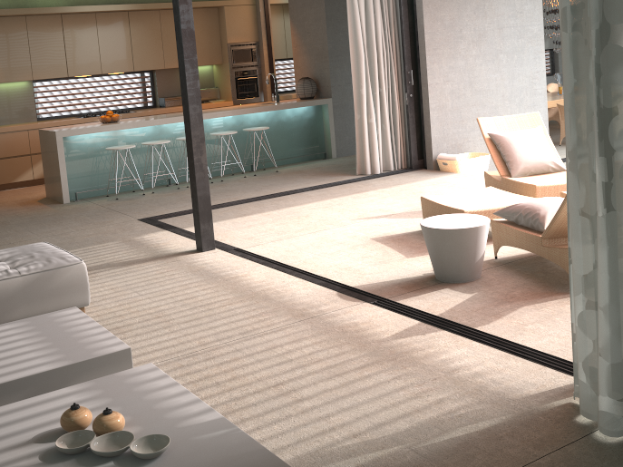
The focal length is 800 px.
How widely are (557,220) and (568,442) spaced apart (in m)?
2.17

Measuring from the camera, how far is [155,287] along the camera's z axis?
19.4 ft

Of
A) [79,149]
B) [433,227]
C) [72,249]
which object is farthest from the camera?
[79,149]

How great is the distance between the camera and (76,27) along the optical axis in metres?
11.8

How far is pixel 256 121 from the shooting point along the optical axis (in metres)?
11.4

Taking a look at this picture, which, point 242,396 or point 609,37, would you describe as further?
point 242,396

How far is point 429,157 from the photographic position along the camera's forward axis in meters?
10.2

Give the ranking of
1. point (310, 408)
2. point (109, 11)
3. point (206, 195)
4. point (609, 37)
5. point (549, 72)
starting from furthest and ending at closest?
point (549, 72), point (109, 11), point (206, 195), point (310, 408), point (609, 37)

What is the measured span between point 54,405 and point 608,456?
2189 millimetres

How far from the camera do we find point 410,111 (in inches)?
400

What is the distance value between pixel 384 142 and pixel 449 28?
1.68 meters

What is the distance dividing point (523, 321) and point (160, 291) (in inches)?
100

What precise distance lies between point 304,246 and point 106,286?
1695 mm

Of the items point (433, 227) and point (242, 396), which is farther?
point (433, 227)

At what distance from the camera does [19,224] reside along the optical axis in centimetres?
877

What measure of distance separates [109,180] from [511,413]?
7.73 m

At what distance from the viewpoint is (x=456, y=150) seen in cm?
1041

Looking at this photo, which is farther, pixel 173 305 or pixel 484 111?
pixel 484 111

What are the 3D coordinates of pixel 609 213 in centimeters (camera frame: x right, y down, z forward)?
(114, -8, 310)

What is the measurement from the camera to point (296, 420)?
365 centimetres

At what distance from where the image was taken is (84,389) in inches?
139

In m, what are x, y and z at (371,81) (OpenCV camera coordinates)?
(0.76, -1.93, 10.05)

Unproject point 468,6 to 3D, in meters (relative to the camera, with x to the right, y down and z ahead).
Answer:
(2.04, -2.94, 10.18)
